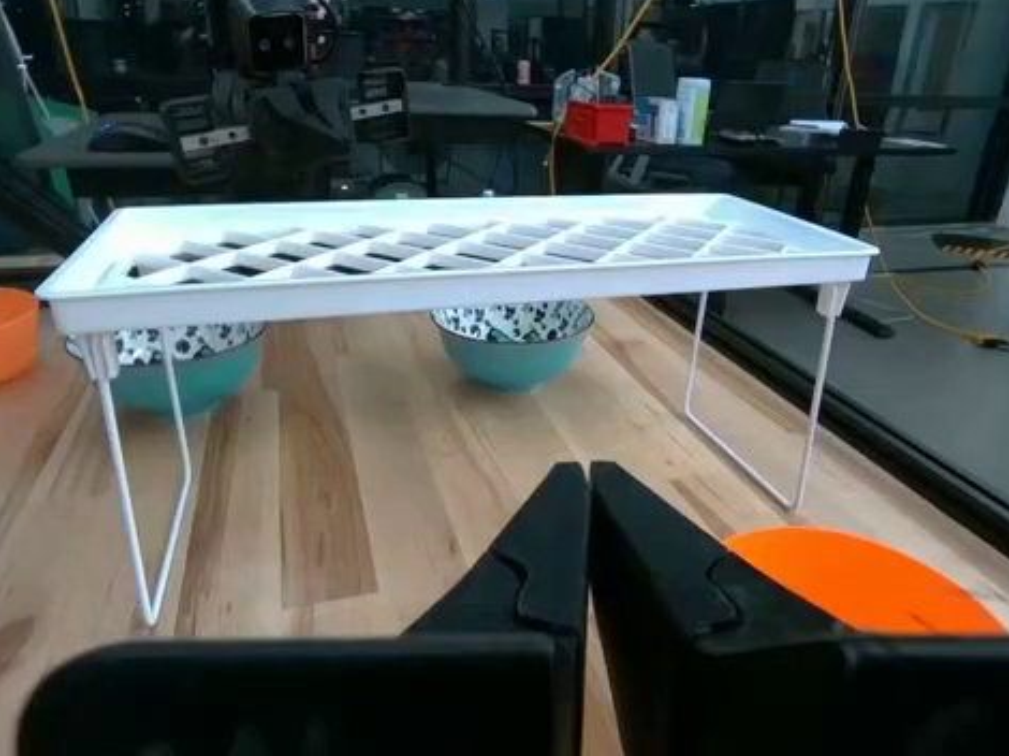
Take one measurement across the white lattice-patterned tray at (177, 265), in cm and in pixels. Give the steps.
Physical size ≈ 35.2 cm
Edge pixels: (55, 274), (809, 223)
Size in pixels = sqrt((809 - 55)^2 + (274 - 223)^2) = 756 px
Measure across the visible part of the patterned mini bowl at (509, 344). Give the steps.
Physical size ≈ 9.8 cm
Edge pixels: (445, 351), (582, 343)
Size in pixels = sqrt((582 - 445)^2 + (351 - 343)^2) = 137 px
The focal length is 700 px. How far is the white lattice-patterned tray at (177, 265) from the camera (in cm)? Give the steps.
Depth = focal length * physical size / size in pixels = 700 * 35.2 / 756 = 32.6 cm
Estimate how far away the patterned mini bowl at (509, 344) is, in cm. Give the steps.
Depth = focal length * physical size / size in pixels = 700 * 9.8 / 137 = 50.1 cm
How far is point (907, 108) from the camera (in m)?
3.99
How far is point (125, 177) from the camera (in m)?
1.06
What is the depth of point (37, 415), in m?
0.46
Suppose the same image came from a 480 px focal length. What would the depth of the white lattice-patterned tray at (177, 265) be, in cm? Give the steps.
Depth = focal length * physical size / size in pixels = 480 * 35.2 / 756 = 22.3 cm
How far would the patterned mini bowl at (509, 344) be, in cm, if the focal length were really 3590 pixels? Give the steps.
Depth = focal length * physical size / size in pixels = 3590 * 9.8 / 137 = 256.8 cm
